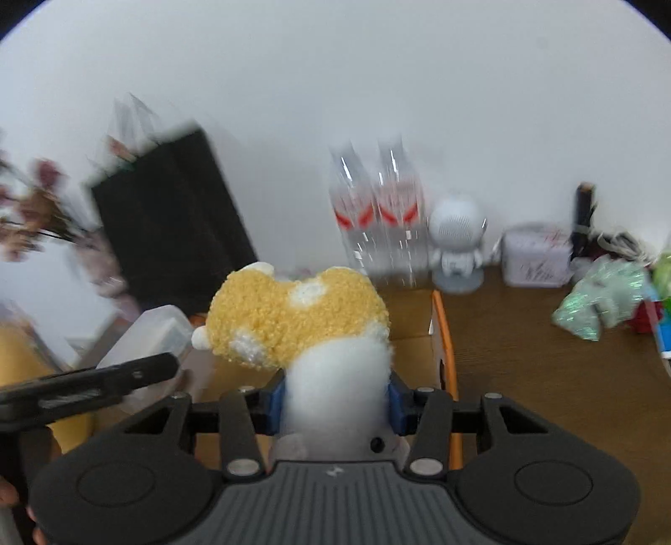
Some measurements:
So which is further, the spot at column 506, row 304 or the wooden table at column 545, row 377?
=> the spot at column 506, row 304
Looking at this photo, what's the depth of the plastic box at column 155, row 340?
=> ~0.217 m
So is the spot at column 167, row 247 further from the camera than 0.6 m, would you say?
=> no
does the tin at column 537, row 256 sit further than 0.49 m away from the lens
=> no
